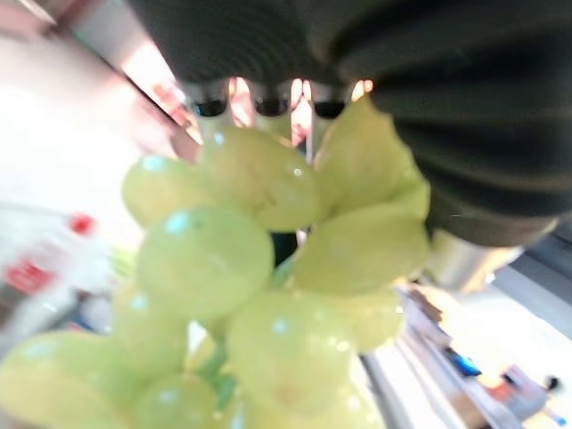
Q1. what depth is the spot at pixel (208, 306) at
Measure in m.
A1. 0.078 metres

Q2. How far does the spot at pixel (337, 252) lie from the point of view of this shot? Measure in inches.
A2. 3.3 inches

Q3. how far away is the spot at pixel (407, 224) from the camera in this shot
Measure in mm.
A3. 79 millimetres

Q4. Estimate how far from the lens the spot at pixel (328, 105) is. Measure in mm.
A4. 113 millimetres

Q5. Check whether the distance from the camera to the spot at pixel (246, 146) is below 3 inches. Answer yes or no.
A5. No

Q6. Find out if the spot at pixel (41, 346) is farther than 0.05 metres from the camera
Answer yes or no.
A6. Yes

